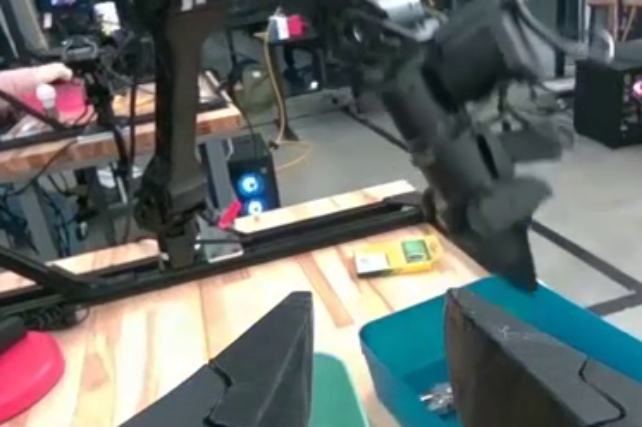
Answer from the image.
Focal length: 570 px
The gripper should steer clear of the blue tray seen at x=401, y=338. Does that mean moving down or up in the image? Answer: up
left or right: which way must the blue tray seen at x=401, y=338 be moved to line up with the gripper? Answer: left
